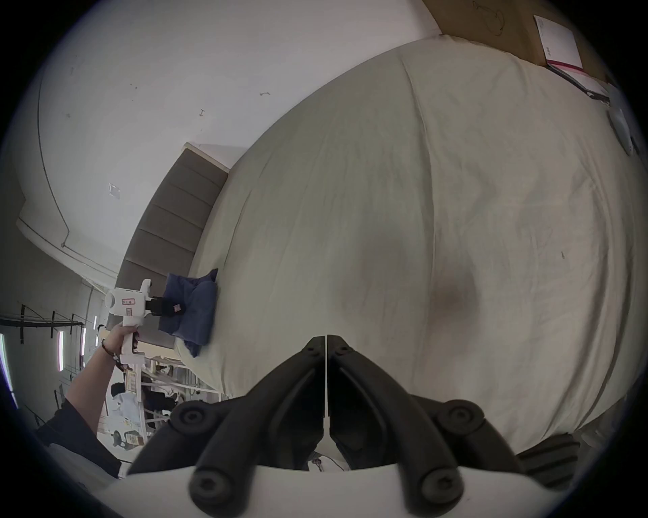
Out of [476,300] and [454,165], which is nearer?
[476,300]

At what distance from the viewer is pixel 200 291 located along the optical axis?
431 millimetres

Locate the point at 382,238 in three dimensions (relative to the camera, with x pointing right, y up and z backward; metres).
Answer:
(0.065, 0.023, -0.204)

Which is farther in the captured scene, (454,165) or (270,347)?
(270,347)

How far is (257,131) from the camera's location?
919 mm

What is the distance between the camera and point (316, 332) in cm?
21.3

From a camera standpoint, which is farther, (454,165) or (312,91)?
(312,91)

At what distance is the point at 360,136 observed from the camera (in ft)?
0.997

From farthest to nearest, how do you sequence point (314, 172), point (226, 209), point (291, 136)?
1. point (226, 209)
2. point (291, 136)
3. point (314, 172)

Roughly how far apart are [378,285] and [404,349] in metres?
0.068

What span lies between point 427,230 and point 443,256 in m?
0.033

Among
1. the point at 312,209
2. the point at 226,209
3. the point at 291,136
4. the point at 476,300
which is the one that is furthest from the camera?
the point at 226,209

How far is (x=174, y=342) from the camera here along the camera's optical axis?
2.095 ft

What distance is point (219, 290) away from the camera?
1.446ft

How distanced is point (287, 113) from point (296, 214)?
832 millimetres

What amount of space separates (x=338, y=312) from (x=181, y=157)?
128.2 cm

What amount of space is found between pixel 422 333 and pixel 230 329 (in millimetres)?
346

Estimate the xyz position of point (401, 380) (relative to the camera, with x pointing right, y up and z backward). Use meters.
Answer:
(0.068, -0.106, -0.138)

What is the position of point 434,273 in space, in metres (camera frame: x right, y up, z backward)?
(0.100, -0.013, -0.156)

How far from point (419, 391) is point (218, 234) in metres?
0.709

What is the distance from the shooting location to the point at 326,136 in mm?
386

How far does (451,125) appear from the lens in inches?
7.43

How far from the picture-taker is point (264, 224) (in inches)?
15.64
